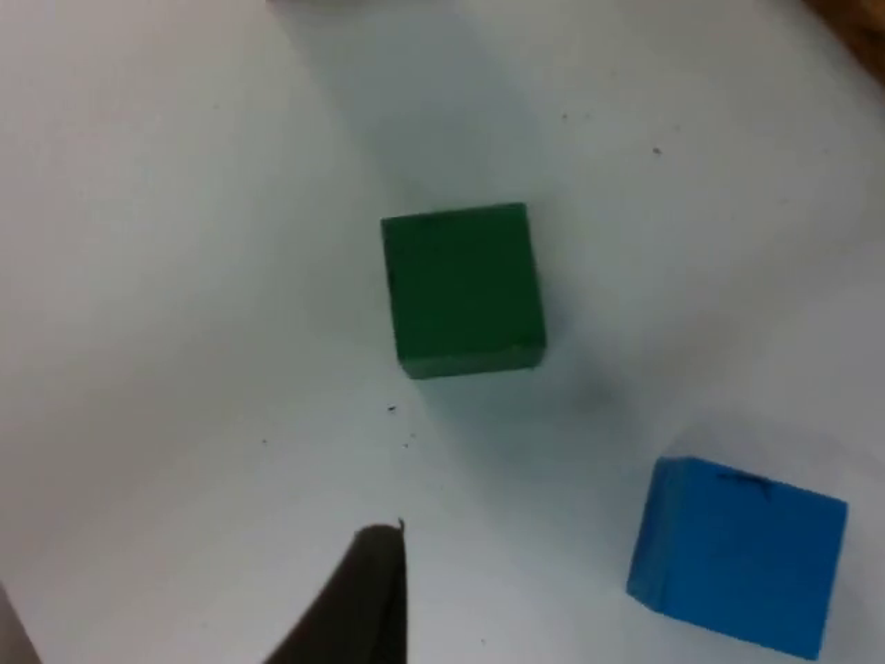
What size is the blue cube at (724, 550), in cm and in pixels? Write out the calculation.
Actual span ≈ 6.4 cm
Opposite edges: (640, 525), (832, 582)
Span in the image = √((832 − 640)² + (582 − 525)²) = 200 px
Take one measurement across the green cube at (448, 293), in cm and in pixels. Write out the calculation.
Actual span ≈ 4.9 cm
Opposite edges: (391, 300), (538, 283)
Span in the image = √((538 − 391)² + (300 − 283)²) = 148 px
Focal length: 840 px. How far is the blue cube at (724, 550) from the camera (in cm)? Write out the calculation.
Depth = focal length × actual span ÷ span in the image = 840 × 6.4 ÷ 200 = 26.9 cm
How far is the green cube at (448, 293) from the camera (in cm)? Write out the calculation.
Depth = focal length × actual span ÷ span in the image = 840 × 4.9 ÷ 148 = 27.8 cm
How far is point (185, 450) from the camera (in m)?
0.318
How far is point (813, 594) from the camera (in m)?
0.253
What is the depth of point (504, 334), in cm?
27.3
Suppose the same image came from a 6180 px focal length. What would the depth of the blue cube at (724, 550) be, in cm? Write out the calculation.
Depth = focal length × actual span ÷ span in the image = 6180 × 6.4 ÷ 200 = 197.8 cm
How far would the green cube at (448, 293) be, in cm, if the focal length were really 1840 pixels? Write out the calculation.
Depth = focal length × actual span ÷ span in the image = 1840 × 4.9 ÷ 148 = 60.9 cm
